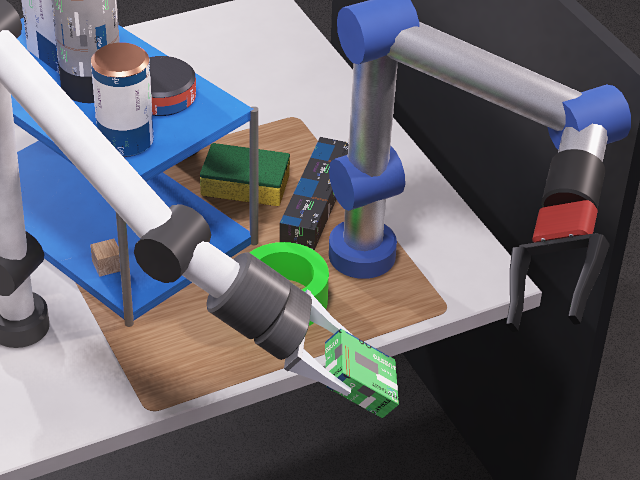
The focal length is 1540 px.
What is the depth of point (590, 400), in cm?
217.9
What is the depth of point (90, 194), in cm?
207.7
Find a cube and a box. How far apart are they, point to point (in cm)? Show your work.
Cube: pixel (105, 257), depth ≈ 193.9 cm
Box: pixel (312, 196), depth ≈ 205.1 cm
Offset across the image ≈ 27.2 cm
Depth offset = 205.1 − 193.9 = 11.2 cm
Distance = √(offset across the image² + depth offset²) = √(27.2² + 11.2²) = 29.4 cm
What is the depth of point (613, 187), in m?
1.935
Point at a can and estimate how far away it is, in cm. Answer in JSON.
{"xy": [171, 85], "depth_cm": 186.2}
